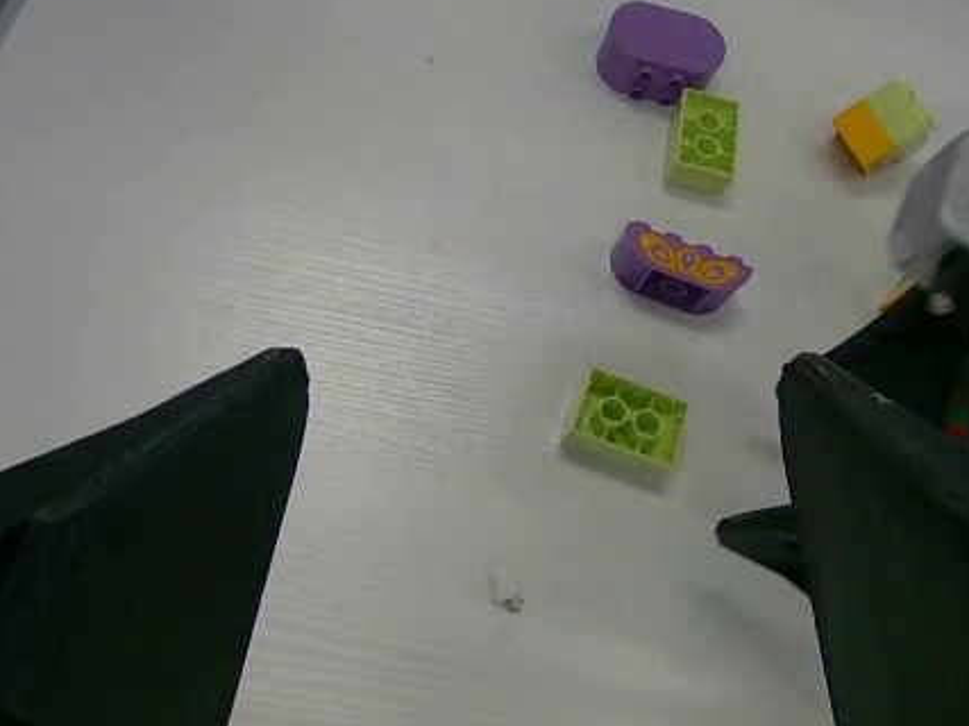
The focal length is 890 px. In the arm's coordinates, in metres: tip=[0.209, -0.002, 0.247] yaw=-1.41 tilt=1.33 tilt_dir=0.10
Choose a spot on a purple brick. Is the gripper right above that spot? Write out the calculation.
Purple brick: pixel (661, 51)
Spot straight below the gripper: (427, 553)
Gap right in the image ≈ 0.100 m
Gap up in the image ≈ 0.245 m
Image right, in the arm's axes = (cos(yaw), sin(yaw)) = (cos(-1.41), sin(-1.41)) = (0.160, -0.987)
Image up, in the arm's axes = (-sin(yaw), cos(yaw)) = (0.987, 0.160)
Move = gap right × image right + gap up × image up = 0.100 × (0.160, -0.987) + 0.245 × (0.987, 0.160) = (0.258, -0.060) m
New position = tip + move = (0.209, -0.002) + (0.258, -0.060) = (0.467, -0.062) m
Distance to move = √(0.258² + (-0.060)²) = 0.265 m
Lined up (within 0.02 m)? 0.265 ≥ 0.02, so no
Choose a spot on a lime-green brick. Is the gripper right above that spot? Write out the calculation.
Lime-green brick: pixel (702, 150)
Spot straight below the gripper: (427, 553)
Gap right in the image ≈ 0.125 m
Gap up in the image ≈ 0.200 m
Image right, in the arm's axes = (cos(yaw), sin(yaw)) = (cos(-1.41), sin(-1.41)) = (0.160, -0.987)
Image up, in the arm's axes = (-sin(yaw), cos(yaw)) = (0.987, 0.160)
Move = gap right × image right + gap up × image up = 0.125 × (0.160, -0.987) + 0.200 × (0.987, 0.160) = (0.217, -0.091) m
New position = tip + move = (0.209, -0.002) + (0.217, -0.091) = (0.426, -0.093) m
Distance to move = √(0.217² + (-0.091)²) = 0.235 m
Lined up (within 0.02 m)? 0.235 ≥ 0.02, so no
